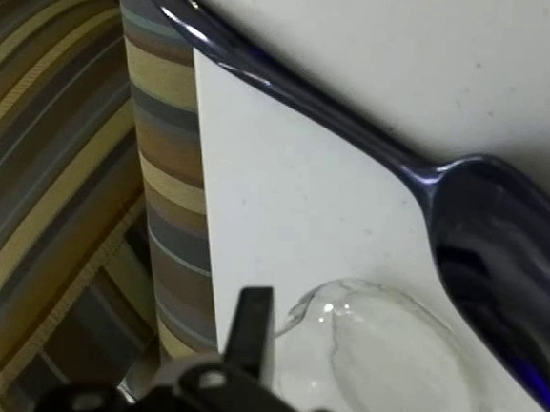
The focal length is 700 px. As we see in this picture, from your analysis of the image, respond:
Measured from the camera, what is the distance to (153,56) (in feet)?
1.301

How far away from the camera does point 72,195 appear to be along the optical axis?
1.811 feet

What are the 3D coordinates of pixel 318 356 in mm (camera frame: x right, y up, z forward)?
(16, -55, 250)

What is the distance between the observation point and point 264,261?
299 mm

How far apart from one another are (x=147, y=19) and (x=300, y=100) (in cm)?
18.2

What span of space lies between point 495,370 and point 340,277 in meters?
0.069

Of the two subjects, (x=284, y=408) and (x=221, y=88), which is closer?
(x=284, y=408)

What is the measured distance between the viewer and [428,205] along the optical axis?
0.202 meters

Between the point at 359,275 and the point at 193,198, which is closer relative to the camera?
the point at 359,275

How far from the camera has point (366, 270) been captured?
0.253 m

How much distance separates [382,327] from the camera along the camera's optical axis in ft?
0.802

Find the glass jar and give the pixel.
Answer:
(397,375)

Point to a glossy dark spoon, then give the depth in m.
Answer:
[486, 257], 0.179 m

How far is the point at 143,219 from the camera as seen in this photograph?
540 mm

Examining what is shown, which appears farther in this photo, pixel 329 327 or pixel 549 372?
pixel 329 327

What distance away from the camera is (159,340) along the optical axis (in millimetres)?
551

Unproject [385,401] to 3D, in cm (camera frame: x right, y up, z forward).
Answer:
(4.0, -7.1, 24.9)

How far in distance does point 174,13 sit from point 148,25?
0.413 ft

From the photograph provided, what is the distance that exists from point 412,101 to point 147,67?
0.234 m
